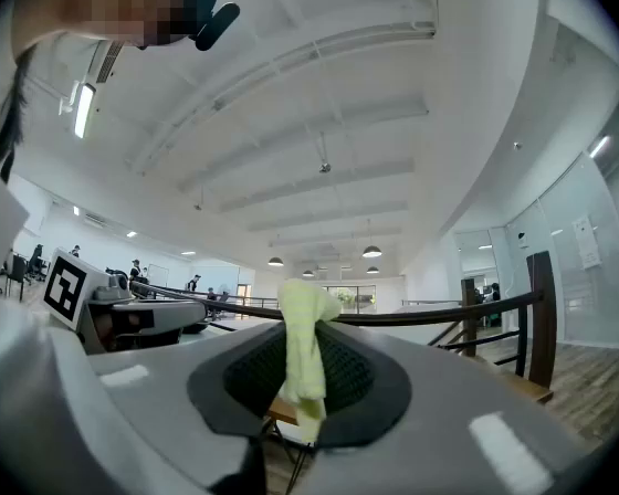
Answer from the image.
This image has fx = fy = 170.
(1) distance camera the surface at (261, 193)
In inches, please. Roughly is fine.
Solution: 184 in
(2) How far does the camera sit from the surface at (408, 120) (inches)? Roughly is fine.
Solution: 90 in
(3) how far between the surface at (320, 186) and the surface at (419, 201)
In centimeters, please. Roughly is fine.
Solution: 251 cm
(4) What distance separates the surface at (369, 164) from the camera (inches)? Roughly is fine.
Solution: 137 in
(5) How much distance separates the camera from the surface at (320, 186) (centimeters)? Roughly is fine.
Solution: 415 cm
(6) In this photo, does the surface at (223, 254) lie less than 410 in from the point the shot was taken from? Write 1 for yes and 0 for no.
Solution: 1
